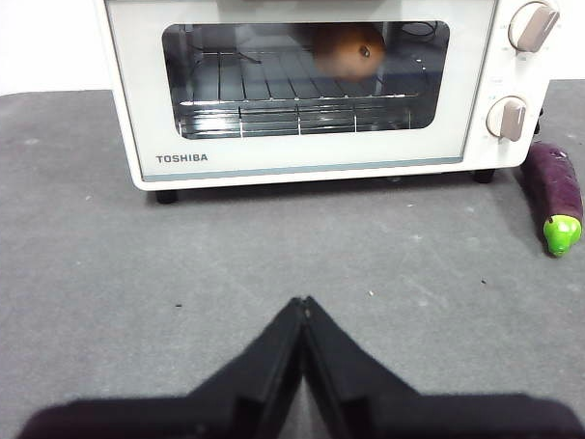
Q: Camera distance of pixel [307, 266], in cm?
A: 33.2cm
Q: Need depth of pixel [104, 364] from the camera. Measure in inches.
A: 10.2in
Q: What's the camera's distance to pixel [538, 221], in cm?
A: 38.2cm
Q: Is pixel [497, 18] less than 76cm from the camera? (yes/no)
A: Yes
